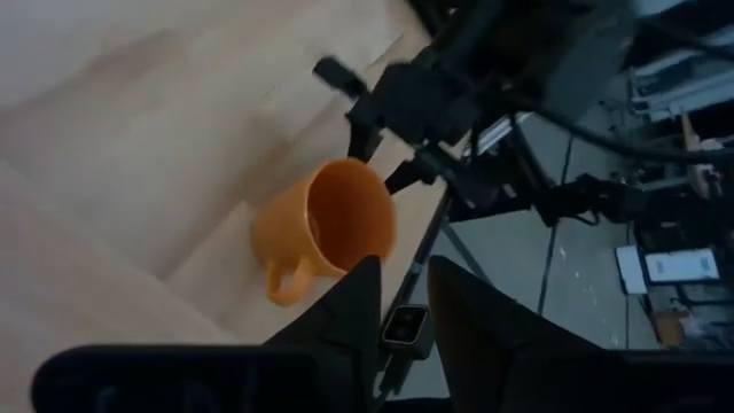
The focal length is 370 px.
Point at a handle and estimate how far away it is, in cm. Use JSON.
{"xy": [299, 287], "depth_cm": 26.0}
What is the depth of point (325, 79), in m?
0.307
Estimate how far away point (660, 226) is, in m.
3.824
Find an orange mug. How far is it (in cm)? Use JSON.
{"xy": [325, 225], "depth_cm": 35.6}
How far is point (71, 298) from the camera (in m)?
0.195
